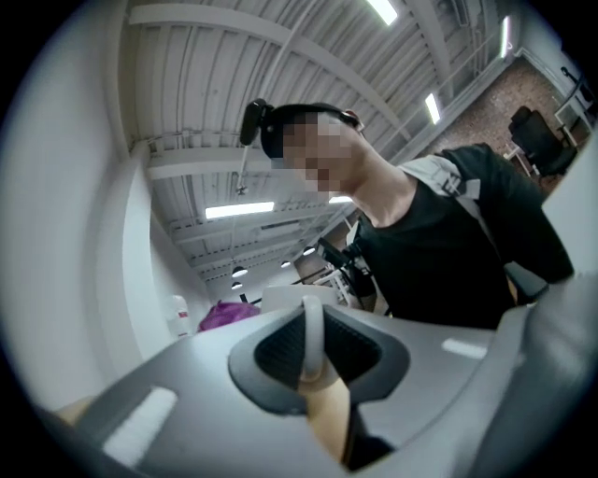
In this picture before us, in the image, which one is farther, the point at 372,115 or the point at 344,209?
the point at 344,209

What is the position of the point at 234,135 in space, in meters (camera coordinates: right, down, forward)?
(-0.934, -1.304, 1.464)

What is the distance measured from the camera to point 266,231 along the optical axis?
3959 mm

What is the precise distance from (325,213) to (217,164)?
3698 millimetres

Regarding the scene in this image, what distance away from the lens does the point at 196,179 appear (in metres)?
1.709

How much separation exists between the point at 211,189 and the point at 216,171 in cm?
68.0

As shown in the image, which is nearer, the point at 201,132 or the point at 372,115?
the point at 201,132

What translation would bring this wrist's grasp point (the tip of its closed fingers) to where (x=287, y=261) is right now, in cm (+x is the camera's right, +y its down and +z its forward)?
(-78.6, 95.7, 547.4)

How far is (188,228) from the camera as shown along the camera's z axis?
2443 millimetres

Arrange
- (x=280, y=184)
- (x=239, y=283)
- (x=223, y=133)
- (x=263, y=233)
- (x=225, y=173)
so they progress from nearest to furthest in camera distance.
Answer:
(x=223, y=133)
(x=225, y=173)
(x=280, y=184)
(x=263, y=233)
(x=239, y=283)

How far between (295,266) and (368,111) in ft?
18.034

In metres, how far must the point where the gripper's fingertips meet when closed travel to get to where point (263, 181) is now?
2.744

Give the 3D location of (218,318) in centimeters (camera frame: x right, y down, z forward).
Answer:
(-10.6, 9.8, 13.8)

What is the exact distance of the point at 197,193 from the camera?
76.20 inches

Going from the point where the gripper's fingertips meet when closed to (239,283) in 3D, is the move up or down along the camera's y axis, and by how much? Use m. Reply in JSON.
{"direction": "down", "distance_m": 1.618}

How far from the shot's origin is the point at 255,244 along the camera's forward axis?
455.8 cm

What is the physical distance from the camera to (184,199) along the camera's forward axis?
186.3cm

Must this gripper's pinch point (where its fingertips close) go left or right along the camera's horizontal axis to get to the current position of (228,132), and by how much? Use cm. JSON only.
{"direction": "left", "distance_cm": 98.2}

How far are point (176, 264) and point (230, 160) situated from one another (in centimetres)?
238.1

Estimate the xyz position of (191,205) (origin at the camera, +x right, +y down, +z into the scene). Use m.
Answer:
(-2.041, -0.550, 2.051)

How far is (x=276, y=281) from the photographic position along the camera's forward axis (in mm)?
5231

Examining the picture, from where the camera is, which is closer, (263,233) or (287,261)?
(263,233)

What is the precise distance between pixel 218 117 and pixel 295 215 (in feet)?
10.011

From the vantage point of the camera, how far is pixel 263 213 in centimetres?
351.9

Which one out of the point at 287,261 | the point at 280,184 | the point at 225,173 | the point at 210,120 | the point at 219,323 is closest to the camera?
the point at 219,323

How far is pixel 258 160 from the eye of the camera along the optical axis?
173.4 cm

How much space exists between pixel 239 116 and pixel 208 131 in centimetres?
40.7
